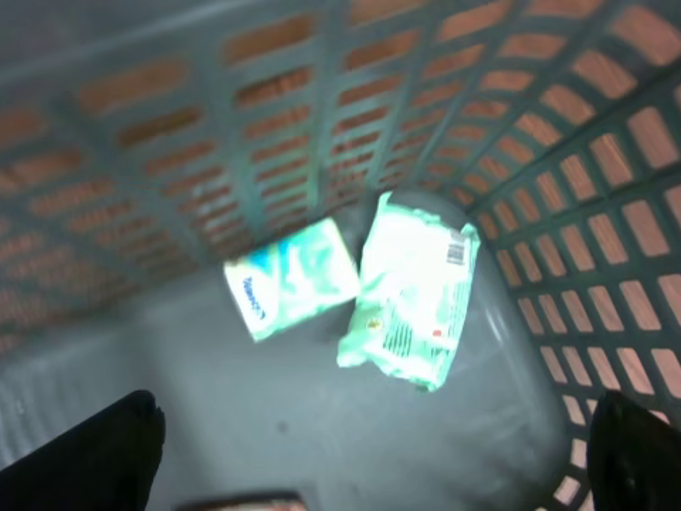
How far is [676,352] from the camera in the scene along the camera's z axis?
0.207 m

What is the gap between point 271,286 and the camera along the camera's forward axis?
295 millimetres

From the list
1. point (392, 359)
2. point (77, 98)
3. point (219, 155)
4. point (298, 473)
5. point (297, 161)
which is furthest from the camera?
point (298, 473)

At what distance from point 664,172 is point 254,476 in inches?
11.09

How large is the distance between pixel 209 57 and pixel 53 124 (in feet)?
0.140

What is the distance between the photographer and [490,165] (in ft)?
0.881

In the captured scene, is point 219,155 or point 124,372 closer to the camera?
point 219,155

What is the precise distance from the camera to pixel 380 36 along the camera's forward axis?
0.457 feet

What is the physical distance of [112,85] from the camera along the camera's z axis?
4.45 inches

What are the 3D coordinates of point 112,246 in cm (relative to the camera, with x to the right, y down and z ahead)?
(-10.1, -0.4, 20.7)

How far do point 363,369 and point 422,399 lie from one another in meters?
0.045

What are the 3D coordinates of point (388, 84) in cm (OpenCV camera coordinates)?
(1.8, -6.3, 17.0)

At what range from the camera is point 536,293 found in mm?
290

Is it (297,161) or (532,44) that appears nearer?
(532,44)

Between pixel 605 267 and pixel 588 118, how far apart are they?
0.252ft

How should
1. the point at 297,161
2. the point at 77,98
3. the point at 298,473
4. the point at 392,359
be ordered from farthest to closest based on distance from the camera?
the point at 298,473
the point at 392,359
the point at 297,161
the point at 77,98

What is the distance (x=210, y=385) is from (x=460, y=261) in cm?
18.4

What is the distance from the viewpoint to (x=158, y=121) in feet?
0.441

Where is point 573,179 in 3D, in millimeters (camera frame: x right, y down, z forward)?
(115, -37, 223)

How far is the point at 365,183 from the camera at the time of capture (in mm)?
274

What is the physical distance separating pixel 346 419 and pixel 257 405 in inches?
2.37

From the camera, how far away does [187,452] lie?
0.971 feet

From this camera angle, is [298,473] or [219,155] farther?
[298,473]
